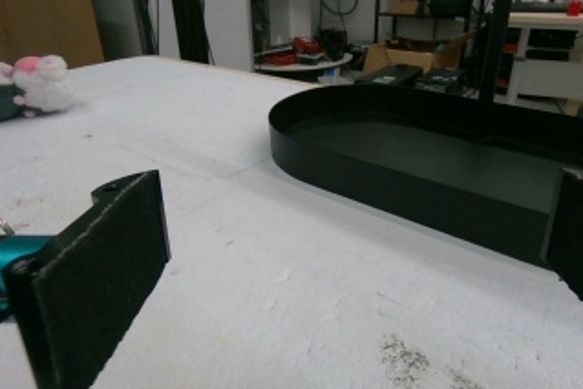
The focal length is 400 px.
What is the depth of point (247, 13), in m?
2.579
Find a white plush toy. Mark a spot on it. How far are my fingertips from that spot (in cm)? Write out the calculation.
Where the fingertips would meet: at (344, 192), depth ≈ 11.2 cm
White plush toy: at (39, 75), depth ≈ 38.3 cm
Forward = object depth − fingertip depth = 38.3 − 11.2 = 27.1 cm
Right of the fingertips ≈ -27.4 cm
Down from the fingertips ≈ -9.7 cm
Distance = √(forward² + right² + down²) = √(27.1² + (-27.4)² + (-9.7)²) = 39.7 cm
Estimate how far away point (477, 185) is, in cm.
26.7
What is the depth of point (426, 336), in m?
0.159
